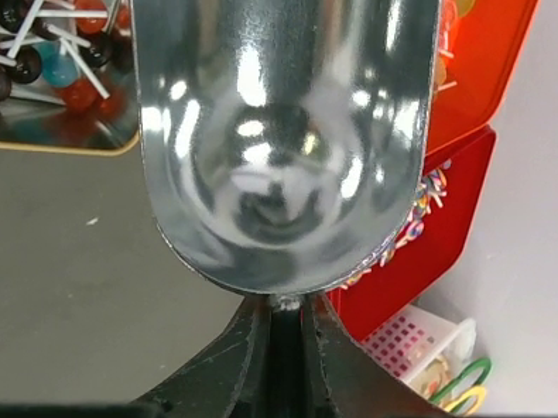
What distance is pixel <10, 332> from the camera at in metres?
Answer:
Its depth is about 0.315 meters.
how far away is pixel <88, 352> from the camera in this shot
Answer in metres.
Answer:
Maybe 0.366 meters.
Tell me the distance from the camera to pixel <531, 146>. Answer in metres.
Answer:
Around 0.525 meters.
whether pixel <514, 185> is farther from the viewer than pixel <276, 259>
(yes/no)
Answer:
Yes
